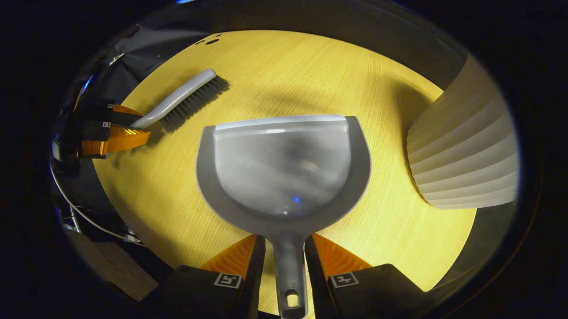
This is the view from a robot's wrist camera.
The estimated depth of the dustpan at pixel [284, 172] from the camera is seven inches.
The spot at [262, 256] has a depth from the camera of four inches.
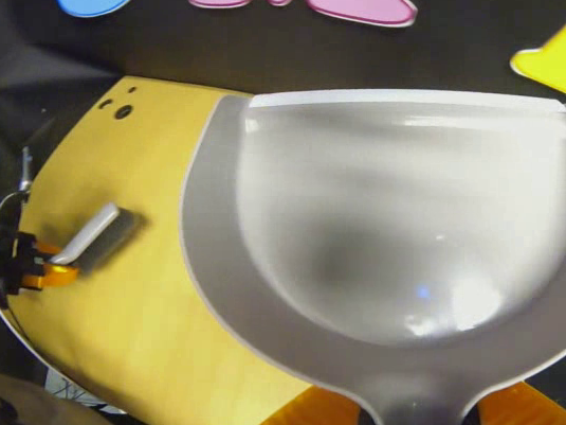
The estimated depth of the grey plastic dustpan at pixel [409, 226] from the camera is six inches.
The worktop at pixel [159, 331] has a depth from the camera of nineteen inches.
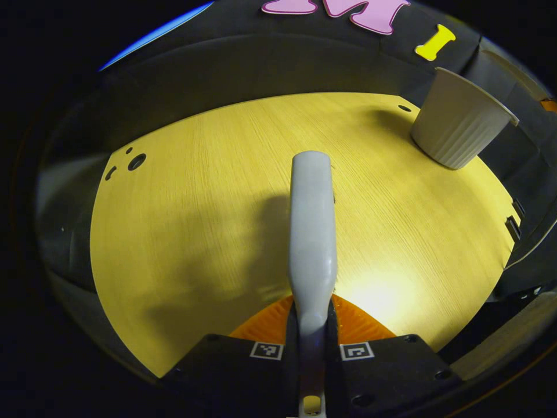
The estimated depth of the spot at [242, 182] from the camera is eleven inches.
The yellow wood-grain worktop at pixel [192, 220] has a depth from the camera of nine inches.
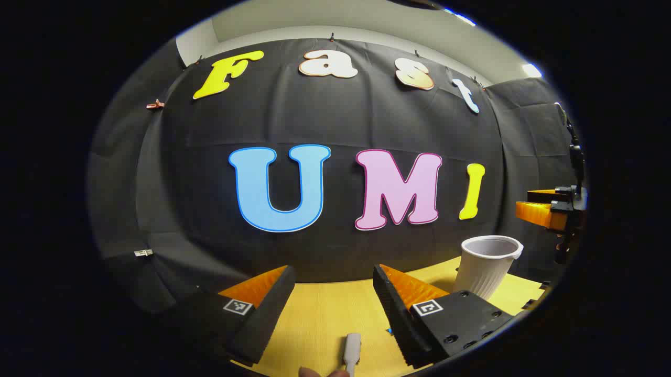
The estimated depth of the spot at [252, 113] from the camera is fifteen inches.
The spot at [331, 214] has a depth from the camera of eighteen inches.
